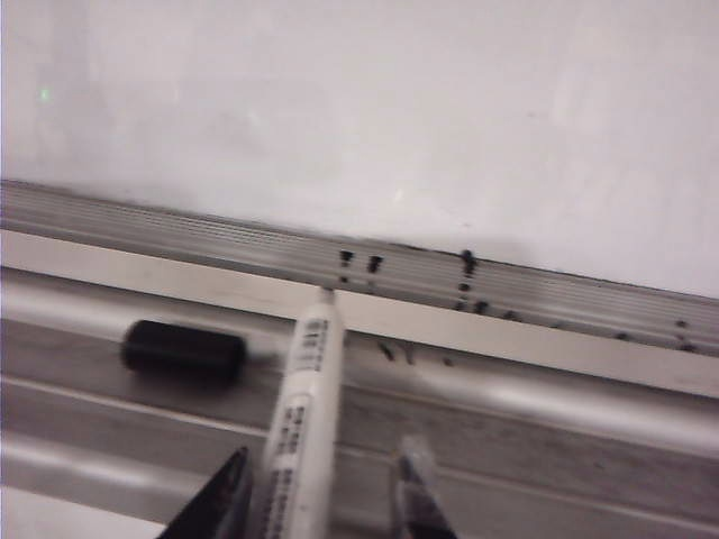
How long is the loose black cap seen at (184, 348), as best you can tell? 0.036 m.
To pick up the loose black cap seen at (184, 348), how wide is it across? Just about 0.014 m.
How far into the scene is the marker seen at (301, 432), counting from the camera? It's about 0.098 m away.
